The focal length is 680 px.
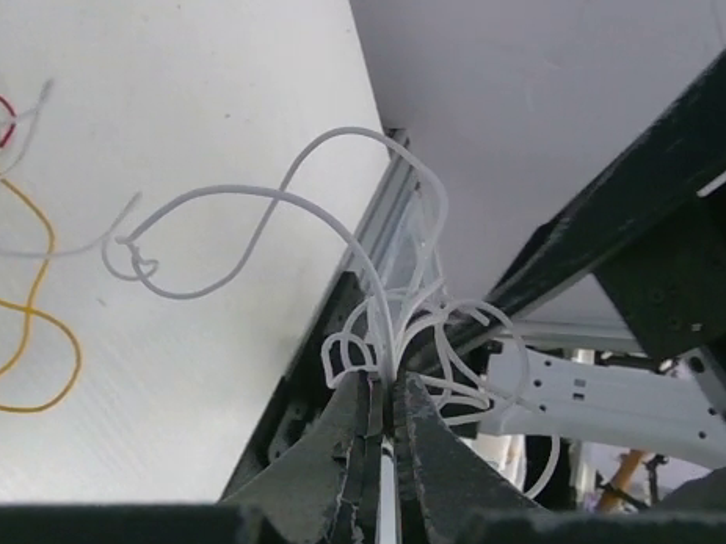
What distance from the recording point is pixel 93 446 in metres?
0.334

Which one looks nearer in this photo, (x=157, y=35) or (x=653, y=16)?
(x=157, y=35)

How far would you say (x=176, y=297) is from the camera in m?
0.388

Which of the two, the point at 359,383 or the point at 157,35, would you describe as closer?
the point at 359,383

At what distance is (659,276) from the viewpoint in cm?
20.0

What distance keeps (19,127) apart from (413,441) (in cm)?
26.0

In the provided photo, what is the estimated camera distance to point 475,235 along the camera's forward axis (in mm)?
822

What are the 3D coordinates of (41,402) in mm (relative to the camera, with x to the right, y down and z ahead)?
(-142, 58, 306)

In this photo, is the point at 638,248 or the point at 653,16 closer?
the point at 638,248

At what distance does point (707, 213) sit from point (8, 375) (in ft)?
0.894

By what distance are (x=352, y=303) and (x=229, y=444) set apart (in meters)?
0.204

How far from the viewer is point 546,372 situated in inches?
19.38

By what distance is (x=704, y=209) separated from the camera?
0.183 metres

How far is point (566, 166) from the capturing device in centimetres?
71.2

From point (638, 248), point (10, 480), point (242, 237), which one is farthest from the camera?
point (242, 237)

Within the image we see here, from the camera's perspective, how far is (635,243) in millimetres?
203

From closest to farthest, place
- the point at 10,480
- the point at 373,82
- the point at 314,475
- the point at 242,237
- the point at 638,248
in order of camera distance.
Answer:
the point at 314,475 → the point at 638,248 → the point at 10,480 → the point at 242,237 → the point at 373,82

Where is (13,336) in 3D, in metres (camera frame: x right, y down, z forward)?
(-0.147, 0.027, 0.292)

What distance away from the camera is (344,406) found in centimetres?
11.5

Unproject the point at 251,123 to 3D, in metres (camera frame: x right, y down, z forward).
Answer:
(-0.073, -0.098, 0.458)

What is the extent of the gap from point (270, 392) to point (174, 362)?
4.54 inches

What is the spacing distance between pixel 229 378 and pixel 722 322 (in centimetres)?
32.1

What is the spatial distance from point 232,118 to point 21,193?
6.64 inches
